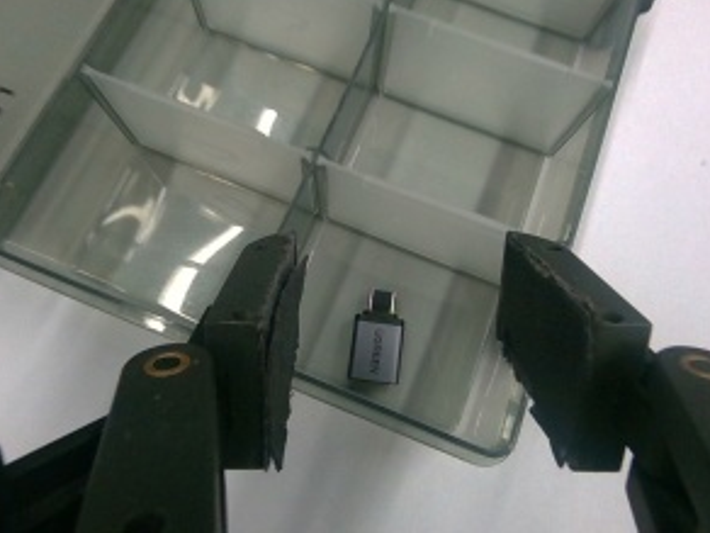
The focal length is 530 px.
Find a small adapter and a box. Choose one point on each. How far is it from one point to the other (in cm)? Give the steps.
Small adapter: pixel (375, 349), depth ≈ 14.9 cm
Box: pixel (472, 83), depth ≈ 15.6 cm
Gap across the image ≈ 8.2 cm
Depth gap = 15.6 - 14.9 = 0.7 cm
Distance = sqrt(gap across the image^2 + depth gap^2) = sqrt(8.2^2 + 0.7^2) = 8.2 cm
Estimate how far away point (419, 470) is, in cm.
14.9
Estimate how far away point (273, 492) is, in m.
0.147
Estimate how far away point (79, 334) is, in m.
0.157
